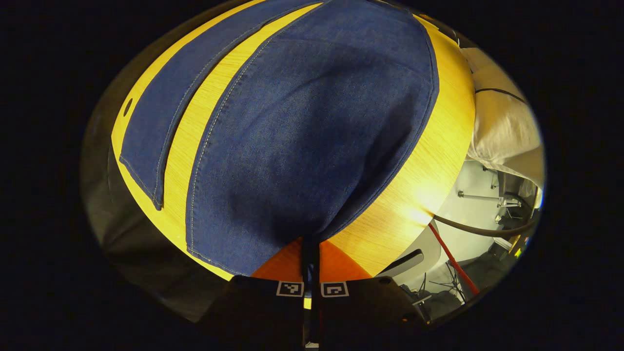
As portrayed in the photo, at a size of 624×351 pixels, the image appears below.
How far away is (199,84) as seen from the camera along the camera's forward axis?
0.135 m

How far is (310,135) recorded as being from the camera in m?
0.138

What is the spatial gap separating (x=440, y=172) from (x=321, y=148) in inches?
5.68

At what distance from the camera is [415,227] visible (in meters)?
0.152

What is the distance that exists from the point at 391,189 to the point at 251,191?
145 mm

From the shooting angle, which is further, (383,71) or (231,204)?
(231,204)

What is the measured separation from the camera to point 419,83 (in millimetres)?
108

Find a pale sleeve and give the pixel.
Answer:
(506, 132)

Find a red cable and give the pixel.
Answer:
(453, 263)

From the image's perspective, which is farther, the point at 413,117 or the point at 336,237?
the point at 336,237

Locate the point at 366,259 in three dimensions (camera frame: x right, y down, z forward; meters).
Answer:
(0.069, 0.118, 0.164)

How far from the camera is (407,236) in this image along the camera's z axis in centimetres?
15.4

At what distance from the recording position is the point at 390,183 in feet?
0.470

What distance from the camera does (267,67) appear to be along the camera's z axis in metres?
0.123

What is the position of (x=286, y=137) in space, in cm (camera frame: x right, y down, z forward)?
(-2.4, -4.3, 14.0)

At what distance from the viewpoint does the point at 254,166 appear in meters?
0.147

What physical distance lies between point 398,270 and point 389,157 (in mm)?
326

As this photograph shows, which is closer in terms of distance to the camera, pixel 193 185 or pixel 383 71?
pixel 383 71

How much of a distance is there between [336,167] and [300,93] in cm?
8.9
